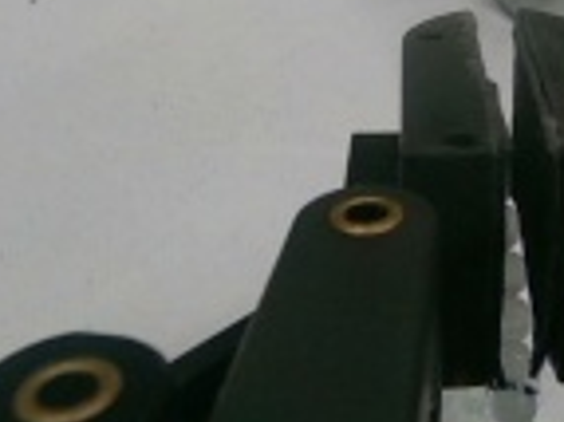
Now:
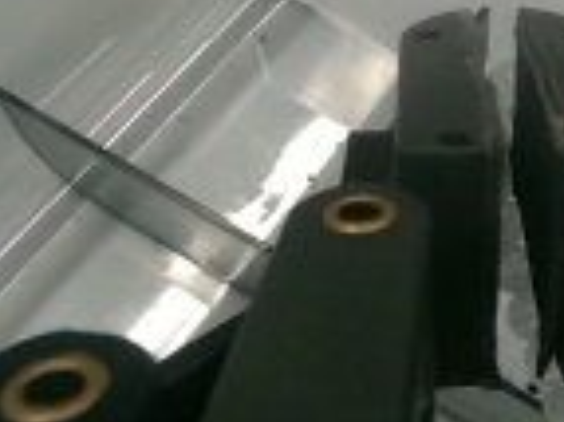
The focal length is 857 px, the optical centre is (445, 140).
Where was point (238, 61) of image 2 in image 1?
out of view
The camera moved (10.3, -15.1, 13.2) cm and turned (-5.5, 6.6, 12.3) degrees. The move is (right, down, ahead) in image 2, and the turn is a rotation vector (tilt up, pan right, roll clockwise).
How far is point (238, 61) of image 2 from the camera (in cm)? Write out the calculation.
In image 1: out of view, so can't triangulate
Depth ≈ 17.4 cm
